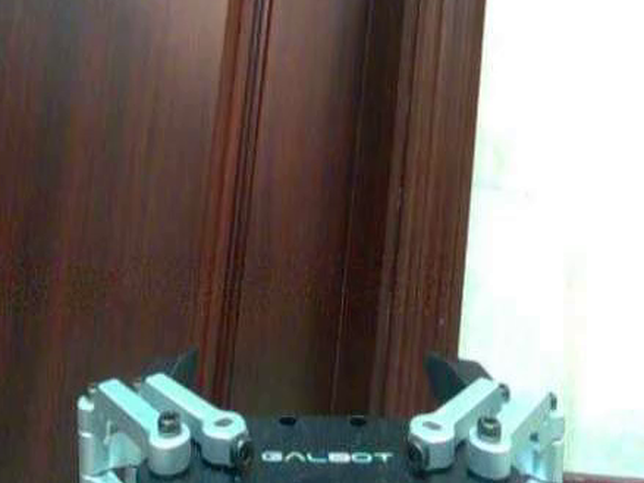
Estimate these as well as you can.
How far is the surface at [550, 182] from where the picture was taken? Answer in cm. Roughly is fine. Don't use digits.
Fifty-one centimetres

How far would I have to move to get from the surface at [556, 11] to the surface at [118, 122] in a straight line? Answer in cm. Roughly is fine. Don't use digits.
Forty-seven centimetres

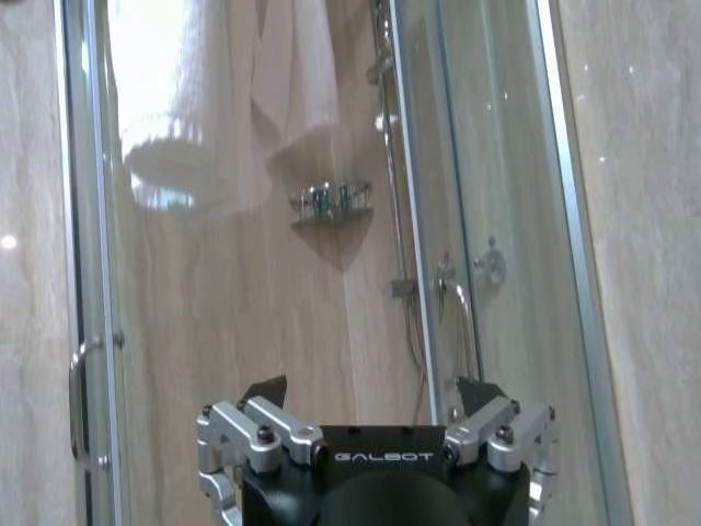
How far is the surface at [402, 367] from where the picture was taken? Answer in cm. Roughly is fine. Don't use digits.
One hundred fifteen centimetres

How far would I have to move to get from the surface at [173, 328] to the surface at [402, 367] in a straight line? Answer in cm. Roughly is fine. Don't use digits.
Seventy centimetres

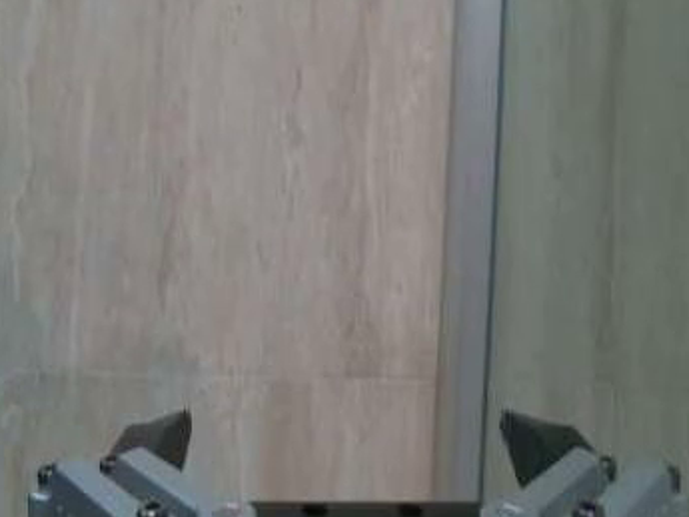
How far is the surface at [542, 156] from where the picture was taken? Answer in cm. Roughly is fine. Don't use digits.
Fifty-nine centimetres

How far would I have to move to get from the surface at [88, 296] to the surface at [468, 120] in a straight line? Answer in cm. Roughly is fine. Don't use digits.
Thirty-three centimetres

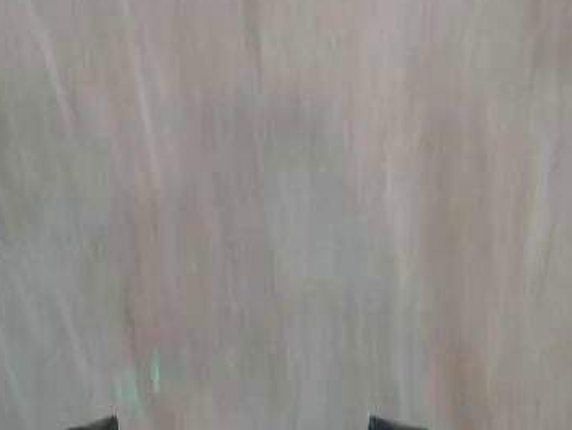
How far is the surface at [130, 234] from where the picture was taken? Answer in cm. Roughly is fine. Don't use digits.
Thirty-one centimetres

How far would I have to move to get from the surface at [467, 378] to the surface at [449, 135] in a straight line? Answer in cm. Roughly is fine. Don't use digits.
Thirteen centimetres

